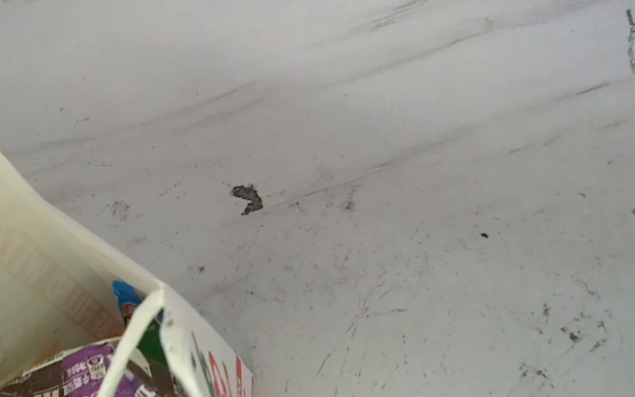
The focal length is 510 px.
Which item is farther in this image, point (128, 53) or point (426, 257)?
point (128, 53)

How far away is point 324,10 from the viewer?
1.781 feet

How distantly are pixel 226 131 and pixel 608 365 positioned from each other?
334mm

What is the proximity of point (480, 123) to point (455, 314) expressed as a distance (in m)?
0.163

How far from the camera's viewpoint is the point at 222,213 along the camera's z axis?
1.483 ft

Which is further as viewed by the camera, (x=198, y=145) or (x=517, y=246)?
(x=198, y=145)

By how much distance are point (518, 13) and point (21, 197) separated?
0.494 meters

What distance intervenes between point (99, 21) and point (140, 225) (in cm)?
25.8

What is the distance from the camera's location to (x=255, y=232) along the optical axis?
0.446 m

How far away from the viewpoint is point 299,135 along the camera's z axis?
0.483 m

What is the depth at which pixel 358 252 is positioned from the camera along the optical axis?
440 mm

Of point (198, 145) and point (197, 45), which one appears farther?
point (197, 45)

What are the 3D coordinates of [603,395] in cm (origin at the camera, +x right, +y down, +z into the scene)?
(18.2, 11.9, 40.3)

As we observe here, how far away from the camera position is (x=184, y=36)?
0.534 meters

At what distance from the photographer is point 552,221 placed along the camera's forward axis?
451mm

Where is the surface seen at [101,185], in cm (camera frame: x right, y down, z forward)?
(-21.1, -1.1, 46.2)

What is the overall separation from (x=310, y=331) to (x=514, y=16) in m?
0.351

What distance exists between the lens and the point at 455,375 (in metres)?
0.404

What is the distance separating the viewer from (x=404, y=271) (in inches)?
17.10

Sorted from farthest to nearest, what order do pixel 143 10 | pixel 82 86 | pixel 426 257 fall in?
pixel 143 10, pixel 82 86, pixel 426 257

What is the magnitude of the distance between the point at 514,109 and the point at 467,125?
0.143 ft

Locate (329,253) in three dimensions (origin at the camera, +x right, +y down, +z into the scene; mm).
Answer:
(5, 41, 438)

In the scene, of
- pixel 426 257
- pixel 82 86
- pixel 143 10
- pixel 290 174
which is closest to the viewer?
pixel 426 257
